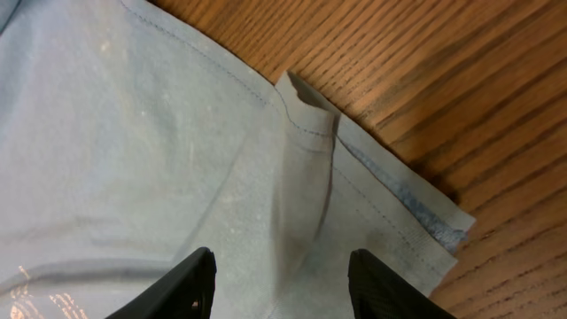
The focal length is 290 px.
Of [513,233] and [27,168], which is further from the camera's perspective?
[27,168]

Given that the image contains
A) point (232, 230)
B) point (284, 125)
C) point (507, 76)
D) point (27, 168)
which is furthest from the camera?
point (27, 168)

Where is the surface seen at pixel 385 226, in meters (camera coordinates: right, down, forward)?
(0.047, 0.031, 0.130)

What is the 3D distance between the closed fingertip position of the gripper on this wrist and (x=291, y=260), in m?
0.059

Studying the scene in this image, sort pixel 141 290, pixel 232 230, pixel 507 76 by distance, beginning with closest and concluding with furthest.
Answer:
pixel 507 76 < pixel 232 230 < pixel 141 290

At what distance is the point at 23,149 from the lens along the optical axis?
0.737ft

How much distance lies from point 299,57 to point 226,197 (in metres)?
0.083

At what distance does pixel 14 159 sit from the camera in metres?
0.231

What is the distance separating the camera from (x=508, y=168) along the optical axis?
0.362 ft

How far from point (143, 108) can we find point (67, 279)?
16.4 cm

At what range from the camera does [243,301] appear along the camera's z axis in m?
0.167

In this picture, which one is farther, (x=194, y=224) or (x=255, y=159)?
(x=194, y=224)

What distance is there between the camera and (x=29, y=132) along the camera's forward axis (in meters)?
0.218

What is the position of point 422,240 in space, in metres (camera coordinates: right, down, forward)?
(0.062, 0.036, 0.125)

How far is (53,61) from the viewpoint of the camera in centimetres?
19.7

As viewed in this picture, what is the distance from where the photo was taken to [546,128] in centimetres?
10.4

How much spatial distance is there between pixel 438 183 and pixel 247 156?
0.090m

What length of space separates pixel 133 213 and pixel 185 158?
0.060 metres

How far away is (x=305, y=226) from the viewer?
0.473 feet

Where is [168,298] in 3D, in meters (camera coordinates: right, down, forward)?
(-0.024, 0.030, 0.061)

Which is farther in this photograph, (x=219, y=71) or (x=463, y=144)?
(x=219, y=71)

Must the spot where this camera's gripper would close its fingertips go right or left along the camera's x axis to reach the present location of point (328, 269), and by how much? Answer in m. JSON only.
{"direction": "right", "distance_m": 0.024}

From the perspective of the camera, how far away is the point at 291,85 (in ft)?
0.435

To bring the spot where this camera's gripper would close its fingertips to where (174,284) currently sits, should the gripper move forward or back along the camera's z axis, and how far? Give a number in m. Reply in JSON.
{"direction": "back", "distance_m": 0.028}

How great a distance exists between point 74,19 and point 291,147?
0.547 feet

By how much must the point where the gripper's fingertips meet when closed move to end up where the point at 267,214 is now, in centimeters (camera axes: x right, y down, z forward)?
(-0.7, -0.5, 5.8)

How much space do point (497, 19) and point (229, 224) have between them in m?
0.152
